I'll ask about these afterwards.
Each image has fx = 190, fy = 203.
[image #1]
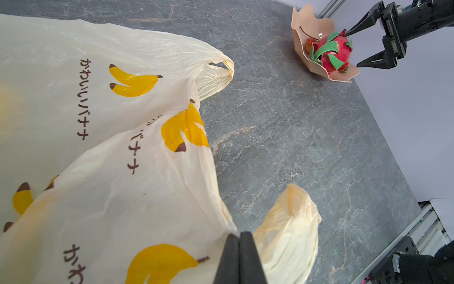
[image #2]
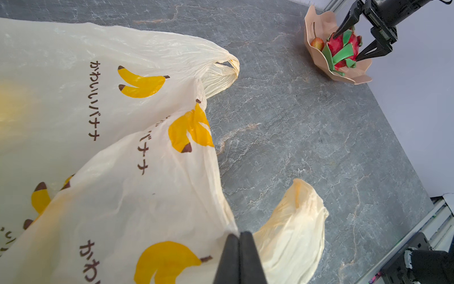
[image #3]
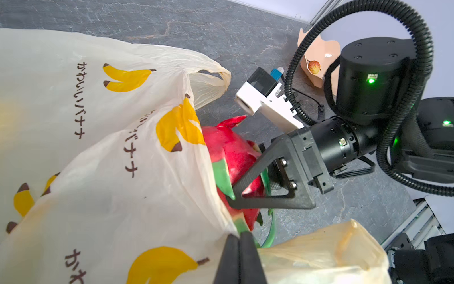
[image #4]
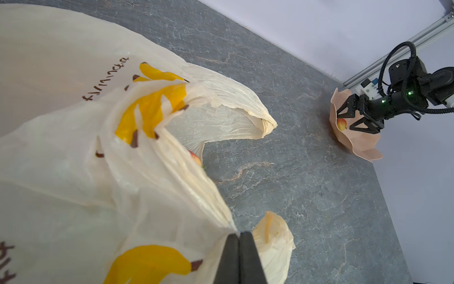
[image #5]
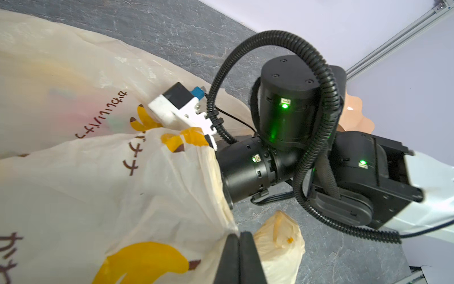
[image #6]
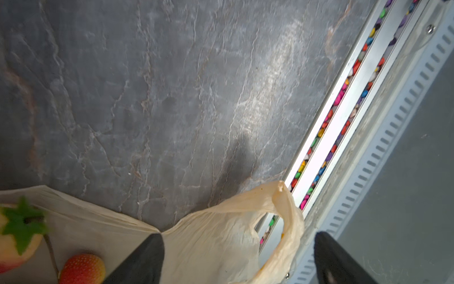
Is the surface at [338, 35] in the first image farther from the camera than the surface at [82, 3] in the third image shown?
yes

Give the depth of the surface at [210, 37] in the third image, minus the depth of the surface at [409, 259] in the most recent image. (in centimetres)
12.6 cm

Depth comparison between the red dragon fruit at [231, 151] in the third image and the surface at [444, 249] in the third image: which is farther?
the surface at [444, 249] in the third image

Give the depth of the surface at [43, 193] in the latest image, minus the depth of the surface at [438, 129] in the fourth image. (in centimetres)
-39.9 cm

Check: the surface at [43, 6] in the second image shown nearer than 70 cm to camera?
yes

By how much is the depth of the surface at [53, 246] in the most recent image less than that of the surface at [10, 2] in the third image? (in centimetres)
8.9 cm

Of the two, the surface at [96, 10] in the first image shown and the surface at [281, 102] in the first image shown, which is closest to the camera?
the surface at [96, 10] in the first image shown

